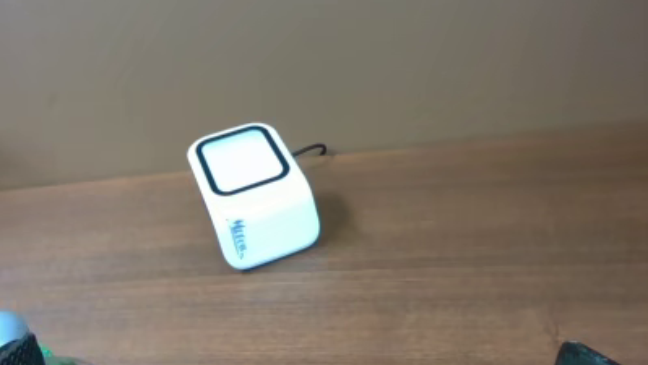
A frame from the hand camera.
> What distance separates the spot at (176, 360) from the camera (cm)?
37.0 cm
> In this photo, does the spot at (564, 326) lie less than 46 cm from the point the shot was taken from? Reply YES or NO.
YES
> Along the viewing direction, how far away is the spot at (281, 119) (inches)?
24.8 in
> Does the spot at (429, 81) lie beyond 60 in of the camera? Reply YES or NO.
NO
